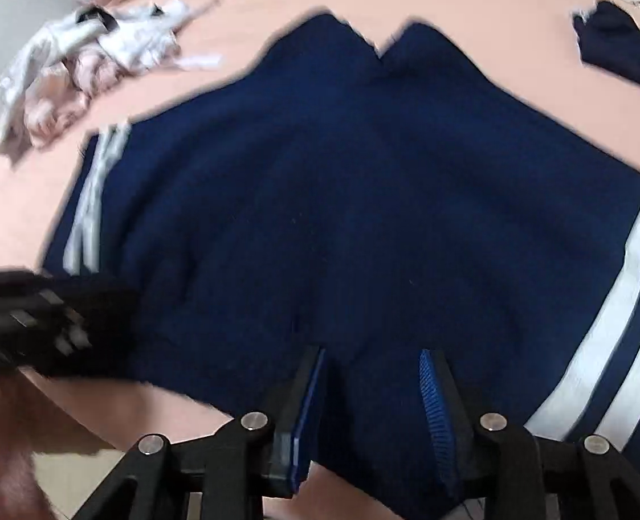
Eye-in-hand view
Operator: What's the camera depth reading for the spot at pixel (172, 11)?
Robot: About 40.6 centimeters from the camera.
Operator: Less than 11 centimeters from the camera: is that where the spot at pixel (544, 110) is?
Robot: no
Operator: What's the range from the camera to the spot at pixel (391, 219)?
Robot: It's roughly 14.7 centimeters from the lens.
